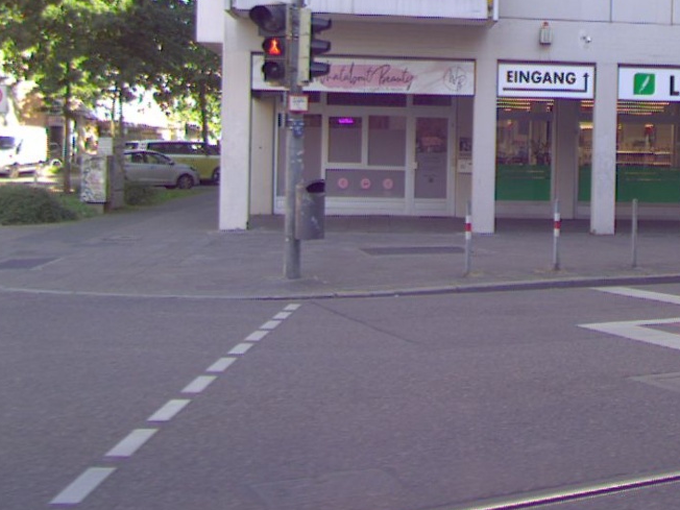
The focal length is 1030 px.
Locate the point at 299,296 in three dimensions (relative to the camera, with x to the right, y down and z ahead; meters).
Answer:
(-0.40, 0.43, 11.50)

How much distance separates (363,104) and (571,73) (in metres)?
5.88

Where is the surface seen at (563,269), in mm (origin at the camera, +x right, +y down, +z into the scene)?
(2948, 202, 13294)

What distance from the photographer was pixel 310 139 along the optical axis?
926 inches

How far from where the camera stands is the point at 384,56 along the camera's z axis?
1899 centimetres

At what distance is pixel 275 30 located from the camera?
12522mm

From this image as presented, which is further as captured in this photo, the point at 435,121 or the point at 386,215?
the point at 435,121

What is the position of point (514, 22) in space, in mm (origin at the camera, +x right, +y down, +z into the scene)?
(3278, -4200, 18821)

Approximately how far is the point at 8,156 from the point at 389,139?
33626 millimetres

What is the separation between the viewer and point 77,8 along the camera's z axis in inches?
1055

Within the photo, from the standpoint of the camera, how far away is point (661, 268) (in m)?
13.4

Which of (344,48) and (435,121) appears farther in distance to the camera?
(435,121)

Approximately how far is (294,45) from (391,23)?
692 centimetres

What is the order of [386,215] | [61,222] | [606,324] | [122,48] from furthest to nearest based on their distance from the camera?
1. [122,48]
2. [386,215]
3. [61,222]
4. [606,324]

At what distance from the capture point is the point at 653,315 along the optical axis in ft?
32.1

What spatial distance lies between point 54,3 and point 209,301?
19165 millimetres

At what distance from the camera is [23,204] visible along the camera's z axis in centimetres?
2147

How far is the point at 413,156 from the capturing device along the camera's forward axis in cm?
2347

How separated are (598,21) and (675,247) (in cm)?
505

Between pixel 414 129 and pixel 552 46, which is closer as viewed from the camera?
pixel 552 46

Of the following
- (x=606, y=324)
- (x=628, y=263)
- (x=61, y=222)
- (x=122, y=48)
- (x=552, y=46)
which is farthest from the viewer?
(x=122, y=48)

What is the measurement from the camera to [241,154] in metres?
19.2

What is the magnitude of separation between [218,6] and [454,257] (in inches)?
286
